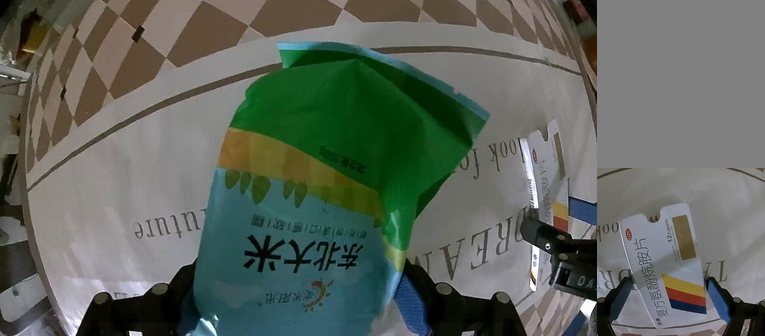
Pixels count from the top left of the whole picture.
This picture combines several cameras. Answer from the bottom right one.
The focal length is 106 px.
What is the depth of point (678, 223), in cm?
10.2
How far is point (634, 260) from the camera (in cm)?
10.6
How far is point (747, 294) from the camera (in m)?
0.12
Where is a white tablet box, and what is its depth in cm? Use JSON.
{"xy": [664, 262], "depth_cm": 10.7}
